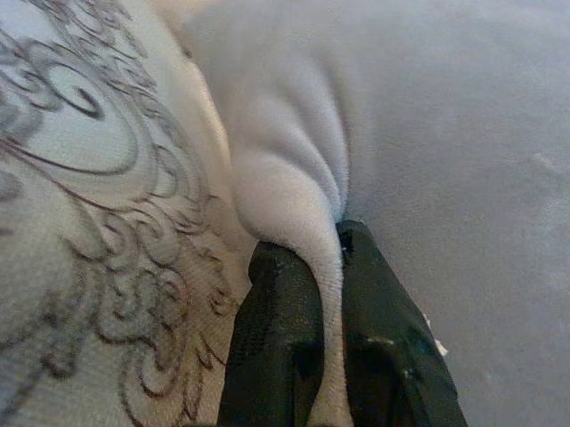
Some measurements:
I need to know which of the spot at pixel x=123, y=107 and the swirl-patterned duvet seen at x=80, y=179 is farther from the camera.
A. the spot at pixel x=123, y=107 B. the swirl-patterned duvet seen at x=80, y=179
A

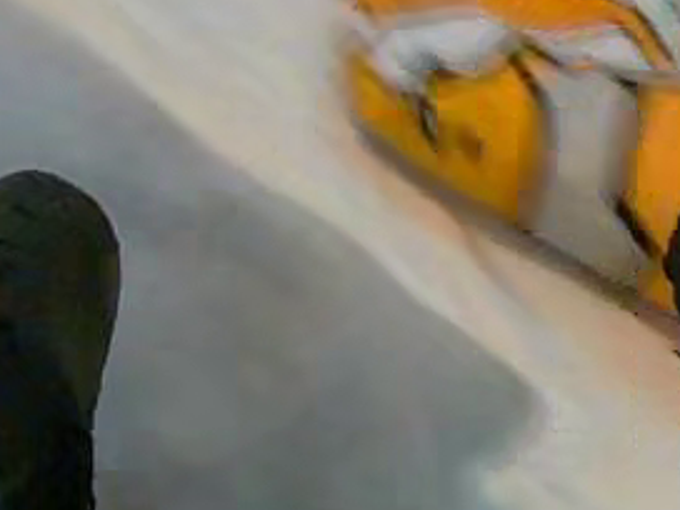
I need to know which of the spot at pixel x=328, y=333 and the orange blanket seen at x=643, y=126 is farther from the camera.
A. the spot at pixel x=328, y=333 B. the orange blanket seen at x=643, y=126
B

